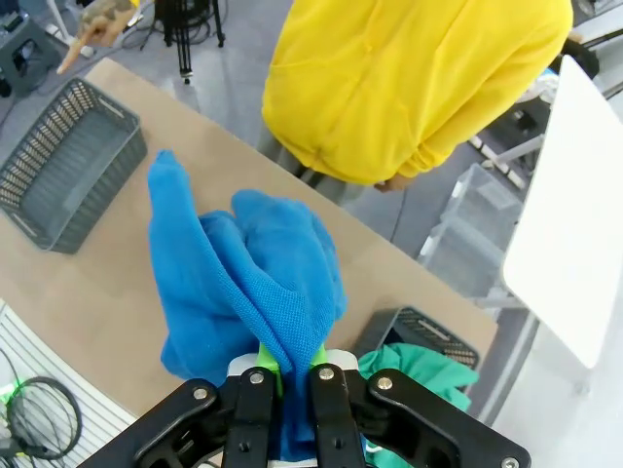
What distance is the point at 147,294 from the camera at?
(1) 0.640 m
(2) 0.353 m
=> 1
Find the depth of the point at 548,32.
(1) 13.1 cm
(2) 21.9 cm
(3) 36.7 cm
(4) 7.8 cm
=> 3
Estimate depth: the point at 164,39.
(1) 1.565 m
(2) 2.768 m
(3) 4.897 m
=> 1
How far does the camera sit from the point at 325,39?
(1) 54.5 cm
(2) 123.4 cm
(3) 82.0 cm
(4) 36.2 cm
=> 1
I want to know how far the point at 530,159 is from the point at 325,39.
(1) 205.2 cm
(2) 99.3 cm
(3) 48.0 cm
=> 1
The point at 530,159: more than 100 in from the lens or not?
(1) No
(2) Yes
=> 1
